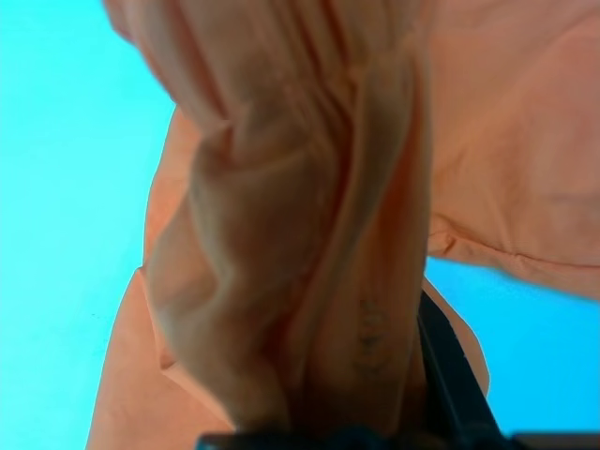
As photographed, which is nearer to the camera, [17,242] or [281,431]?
[281,431]

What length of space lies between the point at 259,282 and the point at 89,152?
160 millimetres

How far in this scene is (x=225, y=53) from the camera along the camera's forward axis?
77 millimetres

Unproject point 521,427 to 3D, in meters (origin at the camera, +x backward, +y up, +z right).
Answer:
(-0.151, -0.084, 0.094)

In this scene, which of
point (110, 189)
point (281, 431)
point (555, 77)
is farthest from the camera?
point (110, 189)

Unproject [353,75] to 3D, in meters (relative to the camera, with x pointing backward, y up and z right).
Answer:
(-0.076, 0.031, 0.012)

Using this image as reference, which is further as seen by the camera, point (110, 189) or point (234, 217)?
point (110, 189)

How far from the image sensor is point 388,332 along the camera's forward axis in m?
0.070

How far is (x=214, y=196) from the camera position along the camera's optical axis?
0.238 feet

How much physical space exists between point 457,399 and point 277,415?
0.032 meters

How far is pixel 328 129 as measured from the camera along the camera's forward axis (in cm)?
7.4

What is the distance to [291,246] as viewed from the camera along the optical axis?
72 mm

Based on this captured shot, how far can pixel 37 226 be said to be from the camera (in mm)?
189

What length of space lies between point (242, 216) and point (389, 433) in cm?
5.0

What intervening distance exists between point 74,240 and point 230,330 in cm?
15.5

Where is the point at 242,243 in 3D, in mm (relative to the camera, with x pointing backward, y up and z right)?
(-71, -3, -11)

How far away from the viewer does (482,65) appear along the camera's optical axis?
0.144 meters

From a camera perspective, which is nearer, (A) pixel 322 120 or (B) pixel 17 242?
(A) pixel 322 120

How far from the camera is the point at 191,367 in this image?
72 mm

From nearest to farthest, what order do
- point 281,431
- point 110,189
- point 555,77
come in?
point 281,431
point 555,77
point 110,189

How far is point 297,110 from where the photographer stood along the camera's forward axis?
0.074 m

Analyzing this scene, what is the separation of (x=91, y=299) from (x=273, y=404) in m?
0.149

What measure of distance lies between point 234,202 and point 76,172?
156 mm
